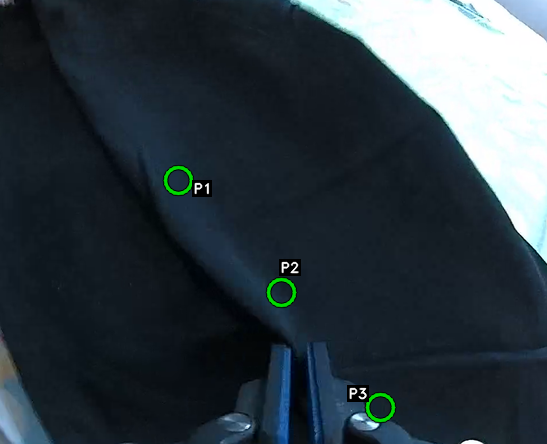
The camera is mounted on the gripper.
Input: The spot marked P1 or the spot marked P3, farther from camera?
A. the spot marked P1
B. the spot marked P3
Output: A.
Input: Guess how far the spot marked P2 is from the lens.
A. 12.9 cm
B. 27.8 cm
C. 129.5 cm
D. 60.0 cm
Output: A.
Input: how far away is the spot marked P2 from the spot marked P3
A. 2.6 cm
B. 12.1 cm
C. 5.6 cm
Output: C.
